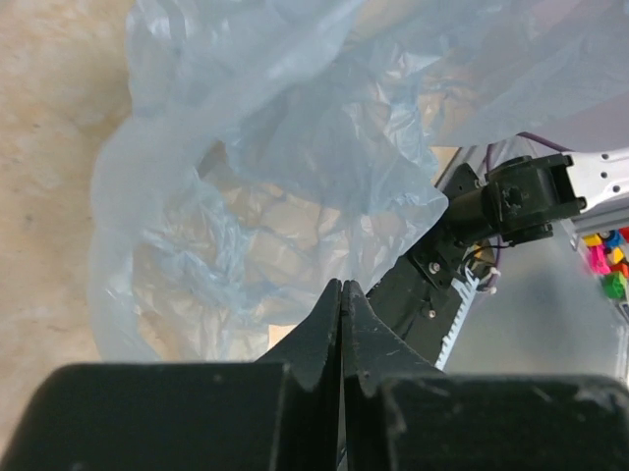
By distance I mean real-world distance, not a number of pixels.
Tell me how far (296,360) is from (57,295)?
0.830 feet

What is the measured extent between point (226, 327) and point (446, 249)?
286 mm

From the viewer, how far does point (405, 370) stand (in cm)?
7.5

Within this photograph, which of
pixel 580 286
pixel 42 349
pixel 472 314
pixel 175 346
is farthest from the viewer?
pixel 580 286

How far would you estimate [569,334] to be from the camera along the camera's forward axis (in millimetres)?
655

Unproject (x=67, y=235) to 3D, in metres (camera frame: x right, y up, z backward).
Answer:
(-0.162, 0.000, -0.289)

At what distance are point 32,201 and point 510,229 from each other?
41.0 cm

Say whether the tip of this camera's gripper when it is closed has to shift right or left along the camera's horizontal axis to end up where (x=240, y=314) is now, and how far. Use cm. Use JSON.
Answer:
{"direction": "left", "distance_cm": 6.7}

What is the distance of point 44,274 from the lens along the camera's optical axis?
27.7cm

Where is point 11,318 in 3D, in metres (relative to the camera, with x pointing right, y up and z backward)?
(-0.180, -0.049, -0.263)

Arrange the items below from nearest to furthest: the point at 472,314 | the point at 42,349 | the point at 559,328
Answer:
1. the point at 42,349
2. the point at 472,314
3. the point at 559,328

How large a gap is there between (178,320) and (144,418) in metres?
0.299

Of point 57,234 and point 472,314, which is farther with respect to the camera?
point 472,314

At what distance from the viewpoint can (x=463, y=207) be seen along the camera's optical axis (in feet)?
1.583

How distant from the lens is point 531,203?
0.413 metres

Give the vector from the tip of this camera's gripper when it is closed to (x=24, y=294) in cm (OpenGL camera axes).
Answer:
(-18.6, -1.7, -12.0)

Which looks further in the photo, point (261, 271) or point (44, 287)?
point (261, 271)

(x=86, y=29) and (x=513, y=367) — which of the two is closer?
(x=86, y=29)

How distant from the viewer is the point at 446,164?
0.564 meters

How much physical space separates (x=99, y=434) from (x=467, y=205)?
1.599ft

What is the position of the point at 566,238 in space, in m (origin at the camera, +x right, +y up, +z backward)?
(0.453, -0.006, -0.729)

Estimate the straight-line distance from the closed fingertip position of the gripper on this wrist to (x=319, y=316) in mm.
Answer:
41

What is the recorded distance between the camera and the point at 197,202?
1.023ft

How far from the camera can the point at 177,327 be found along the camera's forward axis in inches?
12.47

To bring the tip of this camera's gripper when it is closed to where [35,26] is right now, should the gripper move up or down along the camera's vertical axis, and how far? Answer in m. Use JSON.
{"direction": "up", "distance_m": 0.166}

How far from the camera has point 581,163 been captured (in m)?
0.413

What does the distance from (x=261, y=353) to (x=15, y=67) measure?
0.313 metres
